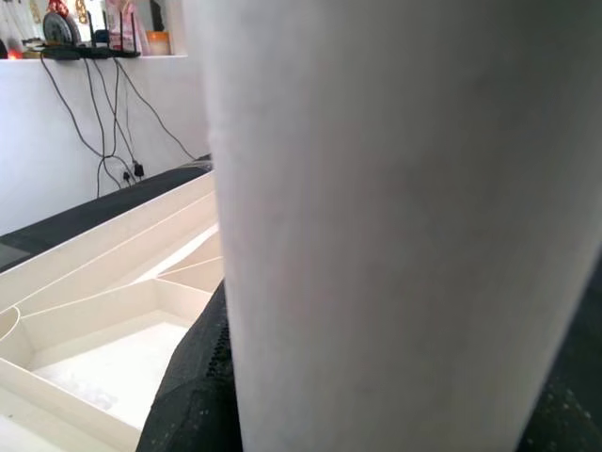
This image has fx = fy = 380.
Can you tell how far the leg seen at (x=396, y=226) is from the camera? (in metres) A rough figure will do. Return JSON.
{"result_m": 0.04}
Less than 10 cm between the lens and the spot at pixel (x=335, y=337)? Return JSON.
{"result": true}
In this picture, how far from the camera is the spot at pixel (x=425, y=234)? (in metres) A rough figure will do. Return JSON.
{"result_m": 0.04}
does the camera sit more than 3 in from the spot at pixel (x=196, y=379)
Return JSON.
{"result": false}
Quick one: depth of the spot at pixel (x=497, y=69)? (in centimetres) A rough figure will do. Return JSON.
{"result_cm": 4}
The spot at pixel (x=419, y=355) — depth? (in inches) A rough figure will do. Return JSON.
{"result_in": 2}
